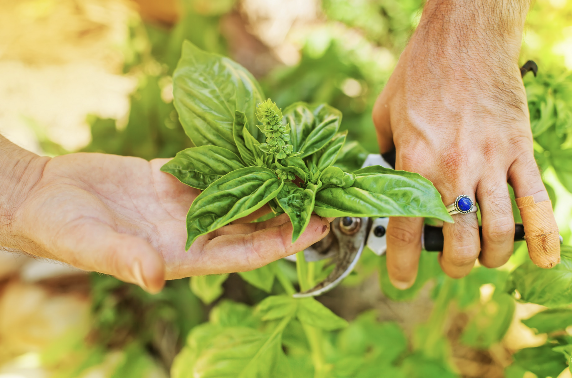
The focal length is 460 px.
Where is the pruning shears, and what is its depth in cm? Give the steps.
Pixel: (362, 237)
Endpoints: (291, 259), (520, 224)
Size in the image = √((520 − 291)² + (259 − 224)²) = 232 px
Actual size ≈ 15.5 cm
Depth = focal length × actual size / size in the image = 460 × 15.5 / 232 = 30.7 cm
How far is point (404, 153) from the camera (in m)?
0.284
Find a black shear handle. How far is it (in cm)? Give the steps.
Pixel: (437, 236)
Endpoints: (423, 239), (524, 231)
Size in the image = √((524 − 423)² + (239 − 231)²) = 101 px
Actual size ≈ 6.6 cm
Depth = focal length × actual size / size in the image = 460 × 6.6 / 101 = 30.1 cm
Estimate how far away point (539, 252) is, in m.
0.268
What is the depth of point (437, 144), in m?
0.277
